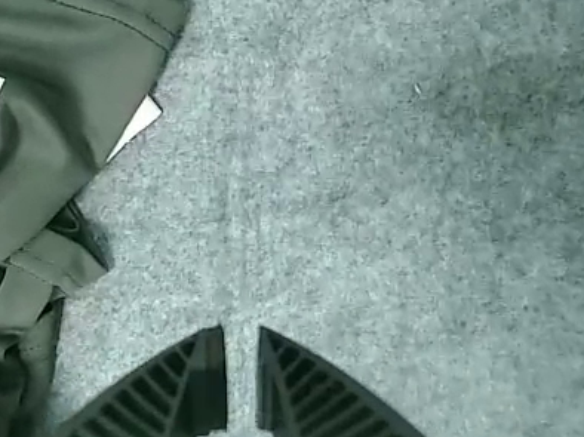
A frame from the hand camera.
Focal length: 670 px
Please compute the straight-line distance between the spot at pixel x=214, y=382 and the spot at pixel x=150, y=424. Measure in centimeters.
2.0 centimetres.
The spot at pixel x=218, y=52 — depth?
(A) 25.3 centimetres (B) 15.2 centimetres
A
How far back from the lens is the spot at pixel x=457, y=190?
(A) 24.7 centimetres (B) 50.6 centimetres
A
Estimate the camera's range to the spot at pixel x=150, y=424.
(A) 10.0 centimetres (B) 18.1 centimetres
A
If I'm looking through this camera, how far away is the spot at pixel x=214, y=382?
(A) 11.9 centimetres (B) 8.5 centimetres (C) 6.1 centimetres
A
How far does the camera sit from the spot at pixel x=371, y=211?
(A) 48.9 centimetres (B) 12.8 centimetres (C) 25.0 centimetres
C
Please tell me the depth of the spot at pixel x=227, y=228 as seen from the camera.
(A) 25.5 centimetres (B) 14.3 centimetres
A
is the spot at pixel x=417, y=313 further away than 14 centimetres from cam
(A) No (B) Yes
B
